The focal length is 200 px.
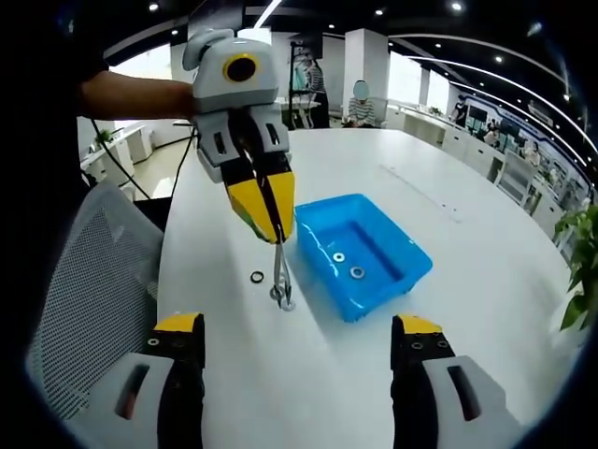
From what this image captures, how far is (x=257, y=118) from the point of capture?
15.4 cm

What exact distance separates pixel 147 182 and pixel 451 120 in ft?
20.137

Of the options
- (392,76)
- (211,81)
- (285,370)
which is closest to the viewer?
(211,81)

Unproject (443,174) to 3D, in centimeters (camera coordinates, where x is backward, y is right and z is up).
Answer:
(-54.3, 50.4, 19.1)

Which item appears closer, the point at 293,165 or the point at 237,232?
the point at 237,232

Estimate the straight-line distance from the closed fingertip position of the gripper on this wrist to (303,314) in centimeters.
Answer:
9.2

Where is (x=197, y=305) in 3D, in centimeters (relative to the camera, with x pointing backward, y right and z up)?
(-21.1, -12.9, -9.6)

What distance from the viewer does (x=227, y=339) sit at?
0.600ft

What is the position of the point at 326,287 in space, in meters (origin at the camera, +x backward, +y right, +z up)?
(-0.234, 0.032, -0.072)

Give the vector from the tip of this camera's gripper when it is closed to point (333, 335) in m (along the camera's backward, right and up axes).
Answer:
(-0.065, 0.032, -0.054)

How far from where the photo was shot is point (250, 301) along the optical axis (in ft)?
0.728

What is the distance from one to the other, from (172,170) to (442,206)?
9.927ft

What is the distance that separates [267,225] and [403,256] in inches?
7.79

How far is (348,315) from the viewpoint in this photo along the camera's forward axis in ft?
0.627

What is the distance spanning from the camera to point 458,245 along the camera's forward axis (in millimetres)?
291

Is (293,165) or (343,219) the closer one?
(343,219)

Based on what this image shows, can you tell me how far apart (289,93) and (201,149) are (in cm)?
197.5

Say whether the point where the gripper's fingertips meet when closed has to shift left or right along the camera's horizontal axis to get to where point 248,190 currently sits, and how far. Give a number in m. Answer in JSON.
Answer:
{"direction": "left", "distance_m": 0.040}

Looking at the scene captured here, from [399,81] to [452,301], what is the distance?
5430 mm

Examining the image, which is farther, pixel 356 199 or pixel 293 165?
pixel 293 165

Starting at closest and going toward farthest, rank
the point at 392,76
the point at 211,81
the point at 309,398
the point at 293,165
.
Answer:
1. the point at 211,81
2. the point at 309,398
3. the point at 293,165
4. the point at 392,76

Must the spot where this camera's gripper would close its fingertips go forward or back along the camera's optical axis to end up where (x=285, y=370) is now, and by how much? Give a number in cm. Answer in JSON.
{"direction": "forward", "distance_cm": 3.5}

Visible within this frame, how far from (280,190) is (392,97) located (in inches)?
207.45

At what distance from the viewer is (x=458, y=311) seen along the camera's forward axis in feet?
0.632

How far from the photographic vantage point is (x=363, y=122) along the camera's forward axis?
2.030 metres

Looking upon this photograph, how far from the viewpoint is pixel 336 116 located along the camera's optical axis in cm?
363.2

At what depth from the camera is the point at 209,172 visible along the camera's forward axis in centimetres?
13.6
